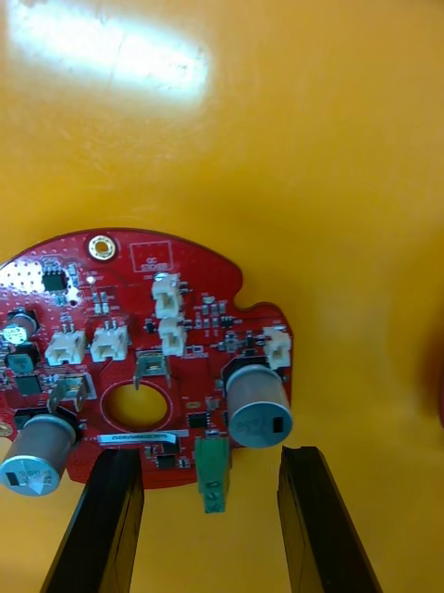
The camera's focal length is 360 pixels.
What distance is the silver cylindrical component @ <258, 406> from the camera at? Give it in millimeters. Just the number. 88
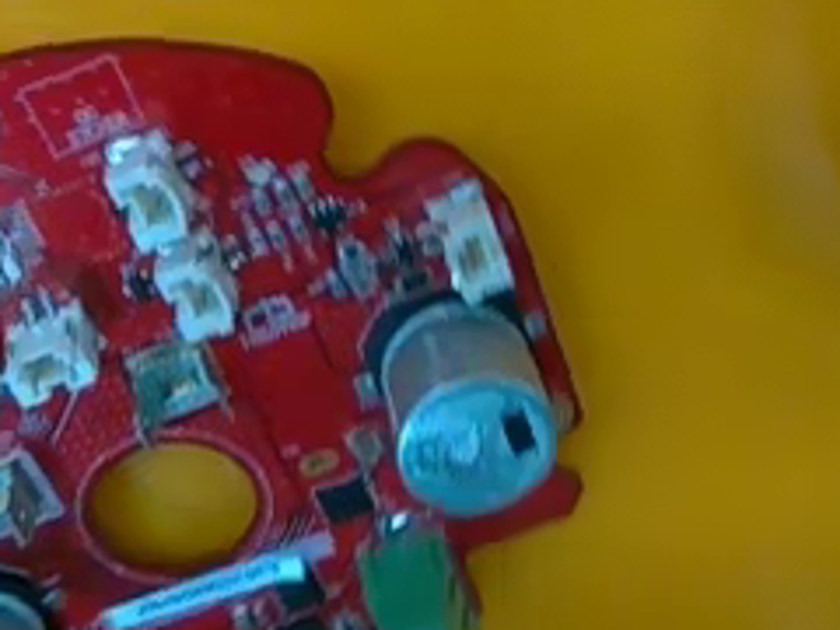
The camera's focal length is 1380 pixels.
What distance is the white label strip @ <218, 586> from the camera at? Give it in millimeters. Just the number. 158
